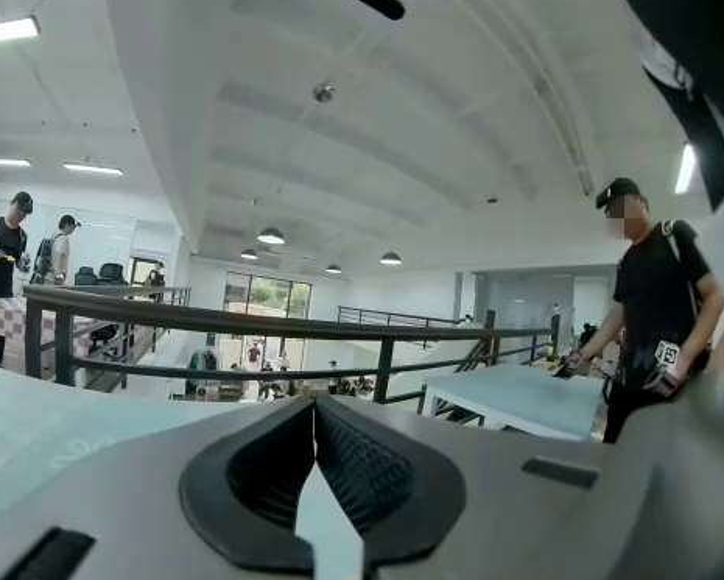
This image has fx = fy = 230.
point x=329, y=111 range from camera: 2.68 m
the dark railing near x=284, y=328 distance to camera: 0.86 m
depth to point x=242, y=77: 1.94 m
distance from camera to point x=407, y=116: 2.74 m
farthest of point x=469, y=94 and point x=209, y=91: point x=469, y=94
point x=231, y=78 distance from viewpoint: 1.92 m
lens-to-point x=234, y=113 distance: 2.46 m
